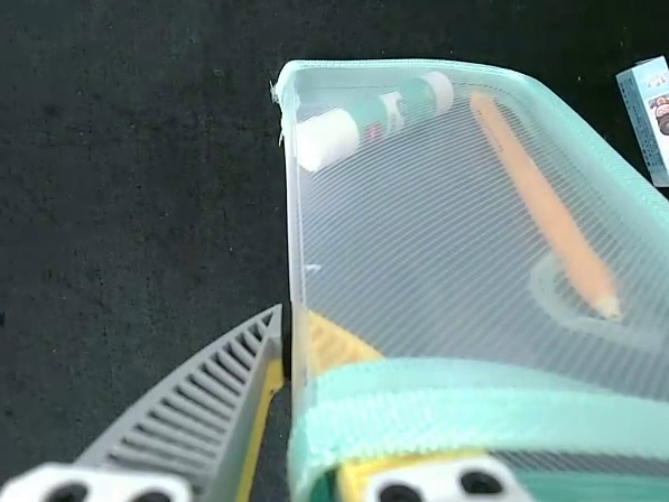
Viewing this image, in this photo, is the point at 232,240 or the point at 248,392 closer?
the point at 248,392

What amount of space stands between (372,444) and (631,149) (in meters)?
0.24

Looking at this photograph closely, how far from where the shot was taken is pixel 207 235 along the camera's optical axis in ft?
0.90

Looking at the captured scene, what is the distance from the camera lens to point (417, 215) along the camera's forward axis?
8.63 inches

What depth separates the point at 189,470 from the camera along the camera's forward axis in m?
0.08

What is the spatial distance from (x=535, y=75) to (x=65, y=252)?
26.7 centimetres

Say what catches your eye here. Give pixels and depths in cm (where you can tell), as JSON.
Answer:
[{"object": "pouch", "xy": [451, 235]}, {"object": "box", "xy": [654, 122], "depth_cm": 24.6}, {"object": "orange pencil", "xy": [540, 207], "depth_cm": 21.3}, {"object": "tube", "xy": [366, 122], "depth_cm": 24.8}]

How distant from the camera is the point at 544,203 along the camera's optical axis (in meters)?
0.21

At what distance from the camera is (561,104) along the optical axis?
0.772 ft

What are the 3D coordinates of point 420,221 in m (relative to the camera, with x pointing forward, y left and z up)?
(0.217, -0.036, 0.013)

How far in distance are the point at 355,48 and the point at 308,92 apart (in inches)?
1.30

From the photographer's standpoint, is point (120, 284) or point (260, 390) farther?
point (120, 284)

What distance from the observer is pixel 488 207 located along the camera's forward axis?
0.22 metres

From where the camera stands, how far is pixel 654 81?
0.798 ft

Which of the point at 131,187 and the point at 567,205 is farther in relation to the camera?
the point at 131,187

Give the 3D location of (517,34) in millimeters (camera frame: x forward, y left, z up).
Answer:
(258, -91, 109)

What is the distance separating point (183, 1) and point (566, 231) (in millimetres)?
217

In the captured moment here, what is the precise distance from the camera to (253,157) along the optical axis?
270mm
